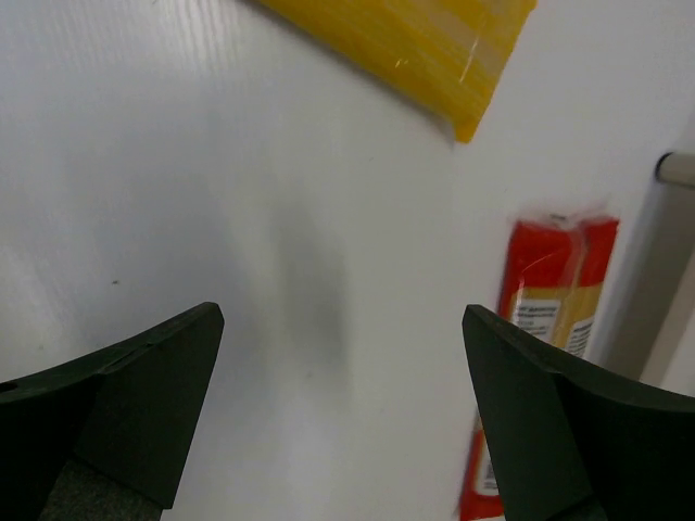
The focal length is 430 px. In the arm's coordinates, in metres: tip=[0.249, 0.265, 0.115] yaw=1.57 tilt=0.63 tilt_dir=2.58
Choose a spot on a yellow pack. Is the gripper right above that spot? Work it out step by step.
Yellow pack: pixel (442, 51)
Spot straight below the gripper: (281, 231)
Gap right in the image: about 0.079 m
Gap up in the image: about 0.093 m
Image right, in the arm's axes = (cos(yaw), sin(yaw)) = (cos(1.57), sin(1.57)) = (0.001, 1.000)
Image up, in the arm's axes = (-sin(yaw), cos(yaw)) = (-1.000, 0.001)
Move = gap right * image right + gap up * image up = 0.079 * (0.001, 1.000) + 0.093 * (-1.000, 0.001) = (-0.093, 0.079) m
Goal = tip + move = (0.249, 0.265) + (-0.093, 0.079) = (0.156, 0.344) m
Distance to move = sqrt((-0.093)^2 + 0.079^2) = 0.122 m
Lined up (within 0.02 m)? 0.122 >= 0.02, so no
